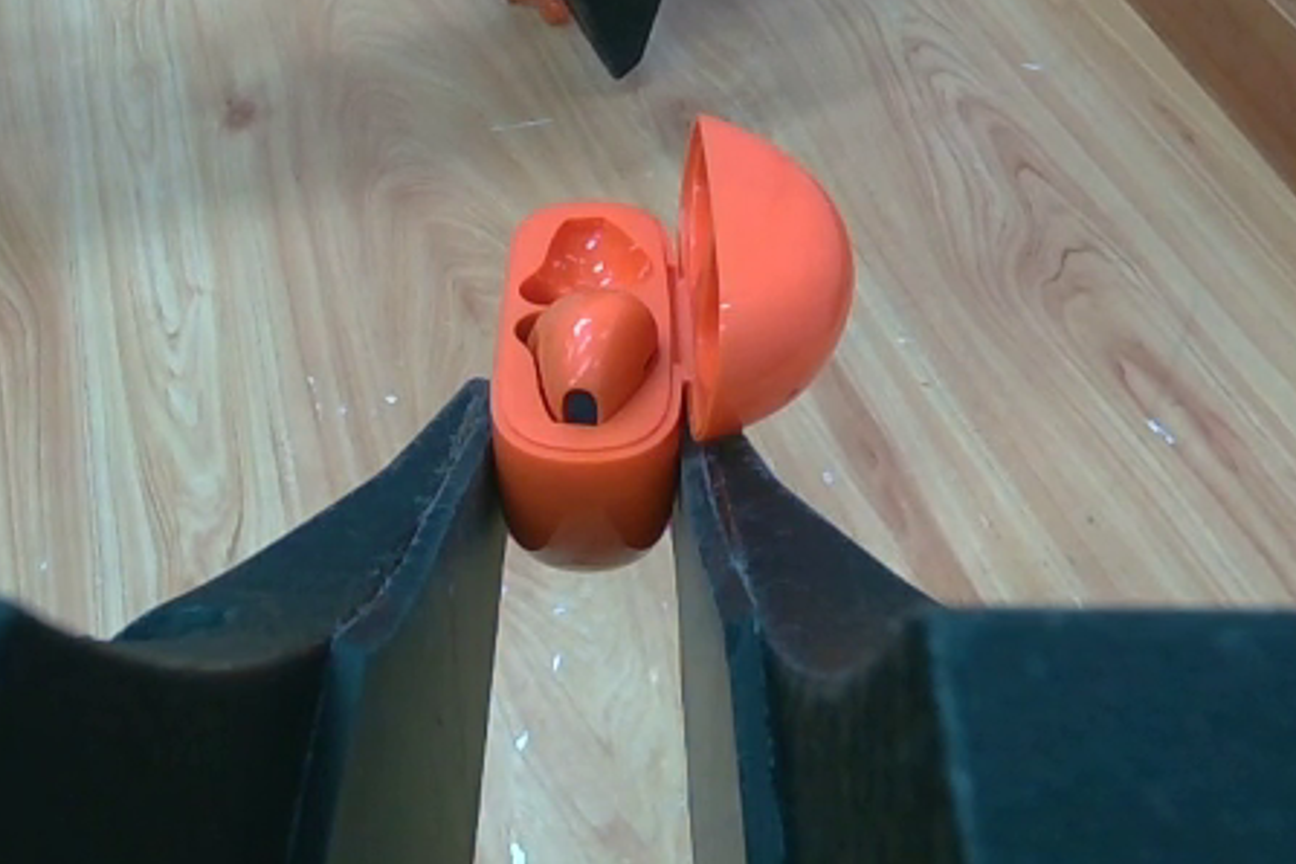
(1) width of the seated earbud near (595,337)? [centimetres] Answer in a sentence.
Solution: Side to side, the width of the seated earbud near (595,337) is about 1.3 cm.
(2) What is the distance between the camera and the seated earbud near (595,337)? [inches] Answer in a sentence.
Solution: Measured from the camera, the seated earbud near (595,337) is 4.6 in away.
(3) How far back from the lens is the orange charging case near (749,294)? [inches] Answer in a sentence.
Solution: The camera sees the orange charging case near (749,294) at a depth of 4.3 in.
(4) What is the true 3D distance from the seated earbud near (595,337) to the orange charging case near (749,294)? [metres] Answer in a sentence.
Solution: distance from the seated earbud near (595,337) to the orange charging case near (749,294) is roughly 0.018 m
